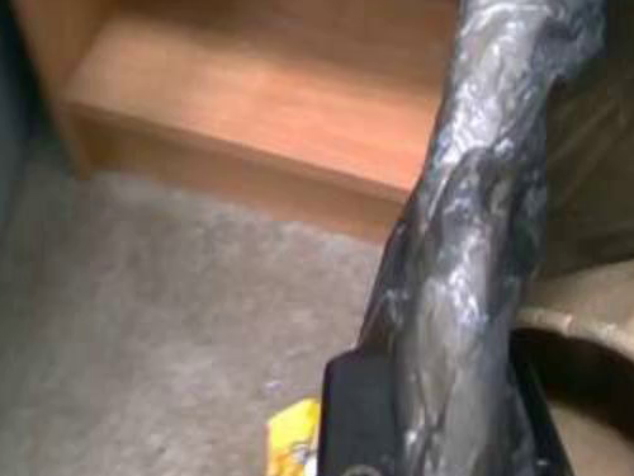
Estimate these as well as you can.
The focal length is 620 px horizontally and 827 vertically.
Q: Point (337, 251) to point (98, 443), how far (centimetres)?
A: Just about 20.6 cm.
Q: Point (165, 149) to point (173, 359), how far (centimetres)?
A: Just about 13.5 cm.
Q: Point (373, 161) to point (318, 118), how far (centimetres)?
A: Just about 5.1 cm.
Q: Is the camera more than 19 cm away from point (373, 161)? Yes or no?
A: yes
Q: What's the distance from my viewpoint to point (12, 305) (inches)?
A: 18.9 in or so.
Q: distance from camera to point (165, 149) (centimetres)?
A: Its depth is about 51.8 cm.
